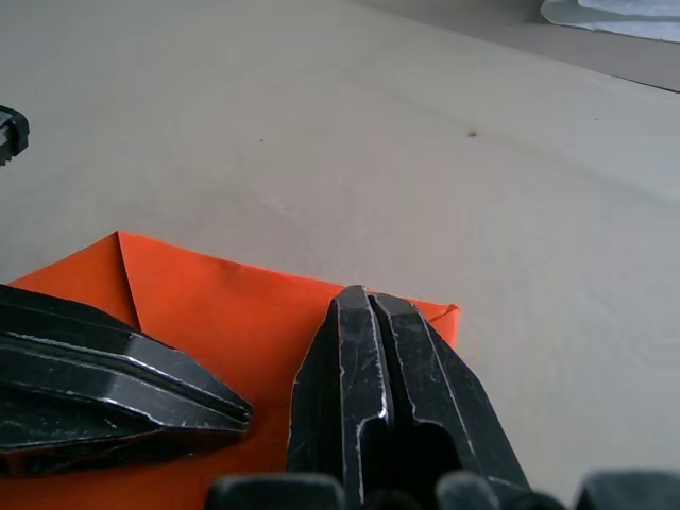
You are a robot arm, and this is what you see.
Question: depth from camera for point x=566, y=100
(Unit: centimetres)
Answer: About 15.7 cm

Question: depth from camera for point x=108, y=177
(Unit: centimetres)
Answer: About 15.9 cm

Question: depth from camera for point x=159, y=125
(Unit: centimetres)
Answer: About 17.7 cm

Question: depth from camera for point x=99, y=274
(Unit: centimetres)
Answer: About 12.3 cm

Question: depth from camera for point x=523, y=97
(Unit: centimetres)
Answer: About 16.1 cm

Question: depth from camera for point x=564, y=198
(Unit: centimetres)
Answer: About 12.8 cm

